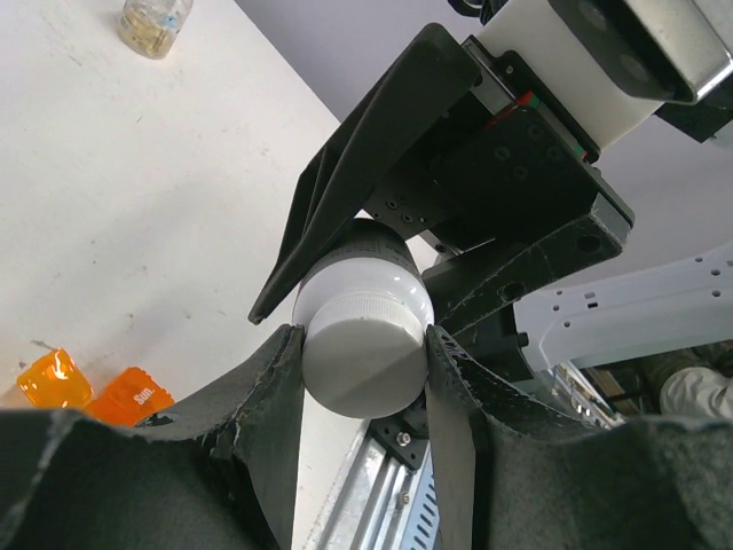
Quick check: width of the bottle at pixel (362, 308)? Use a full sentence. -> In reality, the bottle at pixel (362, 308) is 4.7 cm wide.
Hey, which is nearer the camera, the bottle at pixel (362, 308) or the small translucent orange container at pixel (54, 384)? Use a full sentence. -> Comparing the bottle at pixel (362, 308) and the small translucent orange container at pixel (54, 384), the smaller distance from the camera belongs to the bottle.
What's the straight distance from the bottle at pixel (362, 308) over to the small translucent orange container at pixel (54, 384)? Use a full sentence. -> The bottle at pixel (362, 308) and the small translucent orange container at pixel (54, 384) are 21.5 cm apart.
